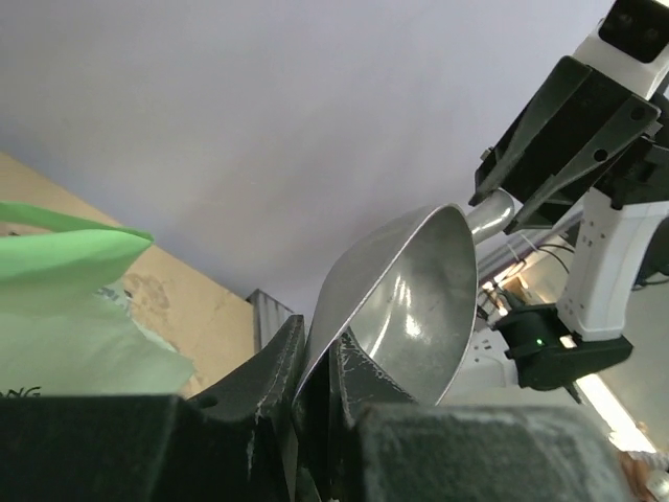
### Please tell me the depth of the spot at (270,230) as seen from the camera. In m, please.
Approx. 0.710 m

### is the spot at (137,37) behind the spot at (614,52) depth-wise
Yes

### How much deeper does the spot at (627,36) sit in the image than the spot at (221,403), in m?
Approx. 0.197 m

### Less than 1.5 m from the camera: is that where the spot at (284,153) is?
Yes

